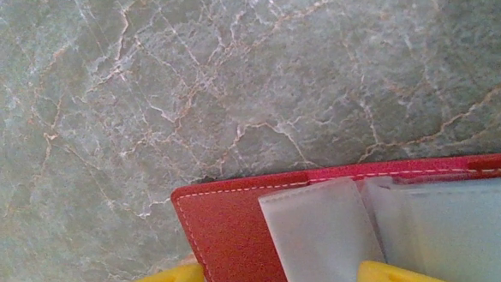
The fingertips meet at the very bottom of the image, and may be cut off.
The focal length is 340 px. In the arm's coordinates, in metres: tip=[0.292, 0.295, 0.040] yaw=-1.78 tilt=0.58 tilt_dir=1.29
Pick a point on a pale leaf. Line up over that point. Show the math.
Pale leaf: at (321, 265)
Spot straight below the gripper: (294, 259)
Error right in the image ≈ 0.008 m
Error up in the image ≈ 0.001 m
Image right, in the arm's axes = (cos(yaw), sin(yaw)) = (cos(-1.78), sin(-1.78)) = (-0.208, -0.978)
Image up, in the arm's axes = (-sin(yaw), cos(yaw)) = (0.978, -0.208)
Move = error right · image right + error up · image up = 0.008 · (-0.208, -0.978) + 0.001 · (0.978, -0.208) = (-0.001, -0.008) m
Target = tip + move = (0.292, 0.295) + (-0.001, -0.008) = (0.291, 0.287) m
Distance to move = √((-0.001)² + (-0.008)²) = 0.008 m
Lined up already (within 0.02 m)? 0.008 < 0.02, so yes
